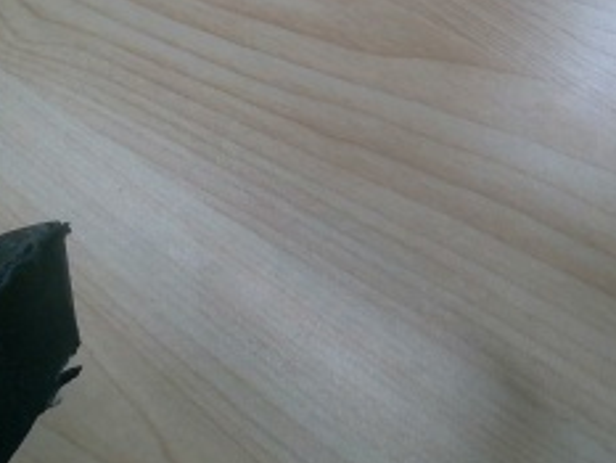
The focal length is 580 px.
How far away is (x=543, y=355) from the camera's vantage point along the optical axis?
11.9cm

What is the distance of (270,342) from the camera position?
11.6 centimetres

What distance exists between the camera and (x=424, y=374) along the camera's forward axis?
115 millimetres

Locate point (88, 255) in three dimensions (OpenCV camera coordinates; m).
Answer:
(-0.046, 0.005, 0.122)

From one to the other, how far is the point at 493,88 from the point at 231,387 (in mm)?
102

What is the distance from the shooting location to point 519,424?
4.40 inches

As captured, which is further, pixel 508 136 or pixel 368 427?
pixel 508 136

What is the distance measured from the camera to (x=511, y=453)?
0.358ft

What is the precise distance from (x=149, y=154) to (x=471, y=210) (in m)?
0.077

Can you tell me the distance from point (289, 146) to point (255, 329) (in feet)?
0.151

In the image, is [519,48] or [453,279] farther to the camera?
[519,48]

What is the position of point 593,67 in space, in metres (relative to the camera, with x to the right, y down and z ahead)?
(0.080, -0.046, 0.159)

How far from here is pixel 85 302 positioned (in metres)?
0.117

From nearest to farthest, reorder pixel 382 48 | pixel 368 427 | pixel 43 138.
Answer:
1. pixel 368 427
2. pixel 43 138
3. pixel 382 48

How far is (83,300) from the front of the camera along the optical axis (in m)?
0.117

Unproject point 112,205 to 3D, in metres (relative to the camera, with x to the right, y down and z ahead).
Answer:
(-0.043, -0.006, 0.128)

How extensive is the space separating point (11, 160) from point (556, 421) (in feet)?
0.425

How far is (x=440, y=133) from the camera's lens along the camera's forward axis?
14.4 centimetres

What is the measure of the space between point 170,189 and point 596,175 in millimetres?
103

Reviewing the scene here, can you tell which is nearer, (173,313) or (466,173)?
(173,313)

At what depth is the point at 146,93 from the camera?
14.3cm

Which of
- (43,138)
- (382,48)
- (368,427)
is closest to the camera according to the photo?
(368,427)
